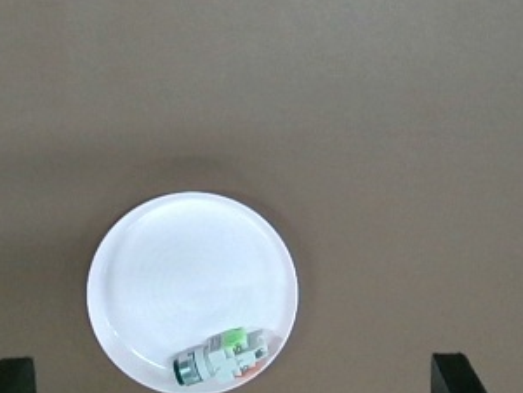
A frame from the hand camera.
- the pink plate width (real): 7.2 in
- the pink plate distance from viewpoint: 23.6 in
